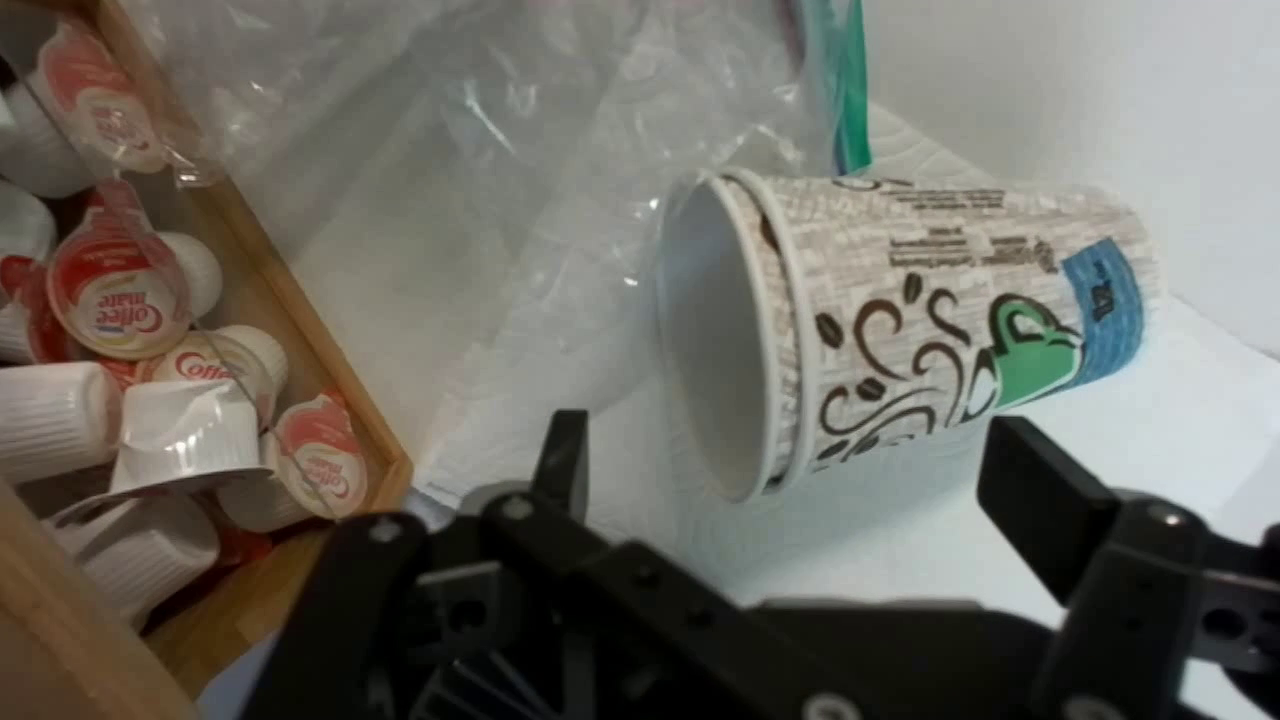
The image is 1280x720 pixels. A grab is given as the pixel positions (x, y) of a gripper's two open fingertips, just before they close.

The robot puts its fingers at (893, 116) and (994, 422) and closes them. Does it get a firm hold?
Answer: Yes

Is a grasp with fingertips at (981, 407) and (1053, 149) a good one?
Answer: Yes

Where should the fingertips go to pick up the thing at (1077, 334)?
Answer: [[893, 464], [939, 124]]

